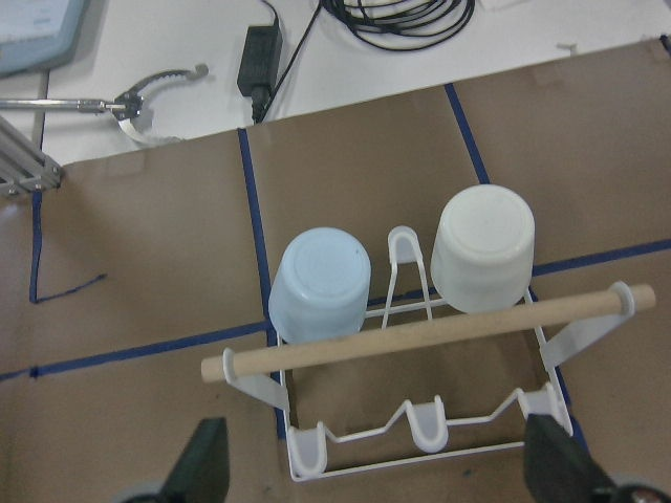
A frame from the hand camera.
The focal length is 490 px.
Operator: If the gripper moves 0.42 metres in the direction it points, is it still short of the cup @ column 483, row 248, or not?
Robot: no
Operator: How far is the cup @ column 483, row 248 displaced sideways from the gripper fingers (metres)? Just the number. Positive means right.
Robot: +0.090
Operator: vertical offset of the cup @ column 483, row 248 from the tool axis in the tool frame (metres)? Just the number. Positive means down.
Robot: -0.039
